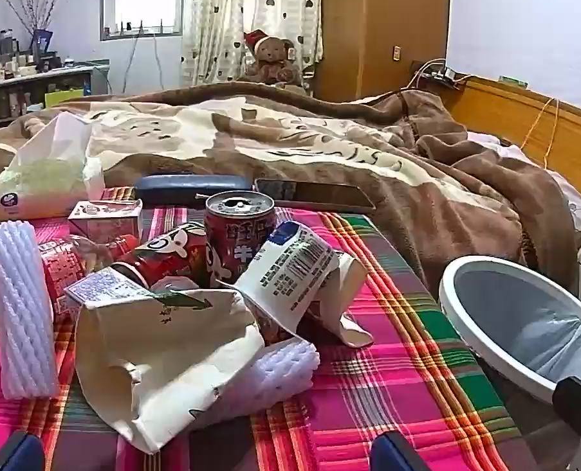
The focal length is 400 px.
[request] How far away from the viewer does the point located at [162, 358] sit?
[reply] It's 17.4 centimetres away.
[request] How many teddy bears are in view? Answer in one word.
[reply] One
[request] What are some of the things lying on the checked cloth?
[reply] Drink cans, torn paper cups, foam netting, a tissue pack
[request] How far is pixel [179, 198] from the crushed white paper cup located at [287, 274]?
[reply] That's roughly 28.2 centimetres.
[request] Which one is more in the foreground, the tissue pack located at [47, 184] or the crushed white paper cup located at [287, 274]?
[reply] The crushed white paper cup is closest.
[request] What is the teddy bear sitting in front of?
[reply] The patterned curtain
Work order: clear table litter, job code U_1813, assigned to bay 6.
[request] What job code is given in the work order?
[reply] U_1813
